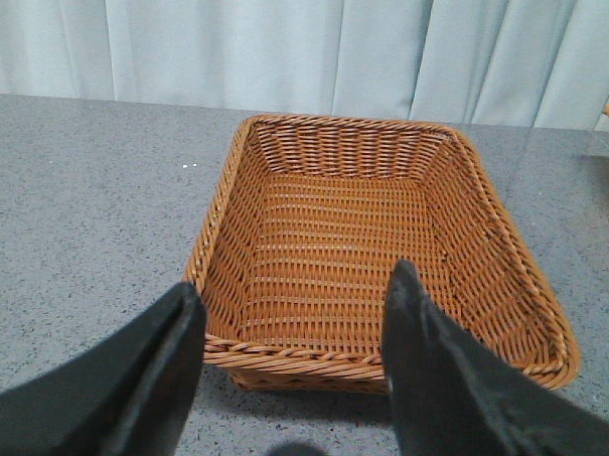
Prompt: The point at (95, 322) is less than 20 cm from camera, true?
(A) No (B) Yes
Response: A

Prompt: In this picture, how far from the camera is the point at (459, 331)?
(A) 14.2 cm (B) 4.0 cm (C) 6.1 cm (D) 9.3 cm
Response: D

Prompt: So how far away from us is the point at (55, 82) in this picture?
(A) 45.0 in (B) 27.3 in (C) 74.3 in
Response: B

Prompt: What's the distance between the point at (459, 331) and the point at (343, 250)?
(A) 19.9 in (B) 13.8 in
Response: B

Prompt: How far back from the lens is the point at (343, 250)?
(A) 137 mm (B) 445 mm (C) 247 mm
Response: B

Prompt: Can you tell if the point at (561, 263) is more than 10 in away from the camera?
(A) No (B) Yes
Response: B

